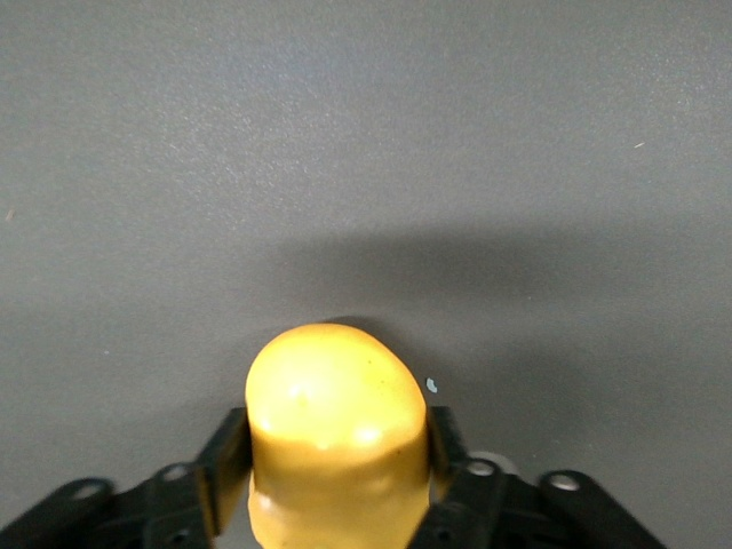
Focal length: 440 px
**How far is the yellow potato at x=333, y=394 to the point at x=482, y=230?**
approx. 8.4 cm

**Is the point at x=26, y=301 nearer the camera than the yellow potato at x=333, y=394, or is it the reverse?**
the yellow potato at x=333, y=394

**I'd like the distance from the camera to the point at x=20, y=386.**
approx. 18.0 cm

